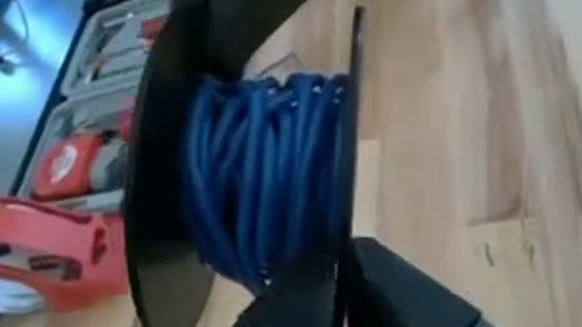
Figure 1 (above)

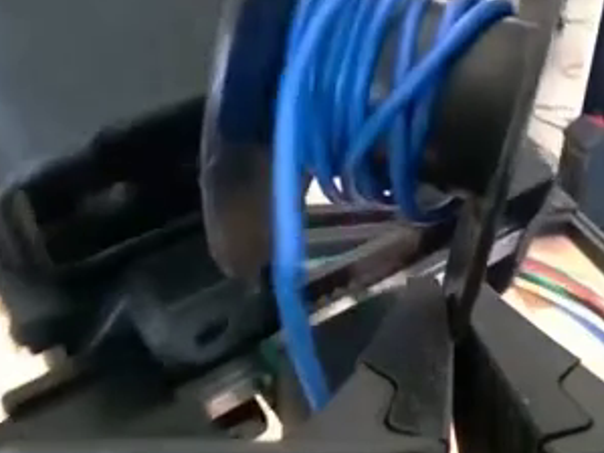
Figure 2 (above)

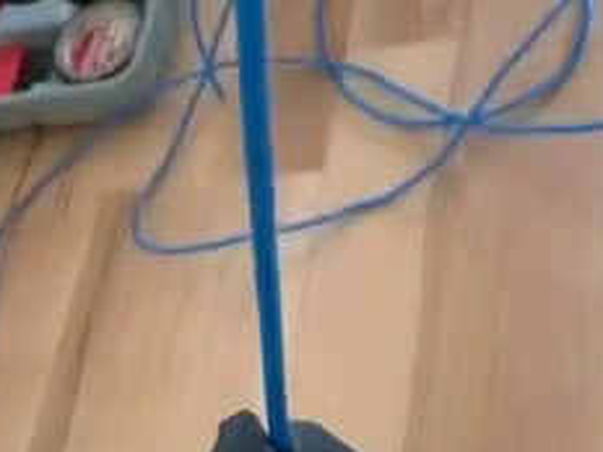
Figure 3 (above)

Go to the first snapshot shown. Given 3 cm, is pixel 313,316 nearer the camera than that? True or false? false
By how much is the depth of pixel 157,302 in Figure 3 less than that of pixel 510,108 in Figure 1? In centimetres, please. 16.0
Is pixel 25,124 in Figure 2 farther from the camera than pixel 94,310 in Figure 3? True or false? false
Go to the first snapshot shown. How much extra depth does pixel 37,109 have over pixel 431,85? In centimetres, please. 187.7
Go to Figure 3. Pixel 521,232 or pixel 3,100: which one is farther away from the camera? pixel 3,100
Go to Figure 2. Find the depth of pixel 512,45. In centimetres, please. 8.9
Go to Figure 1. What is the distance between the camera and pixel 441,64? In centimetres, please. 45.3
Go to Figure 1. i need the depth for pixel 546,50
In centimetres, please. 42.1
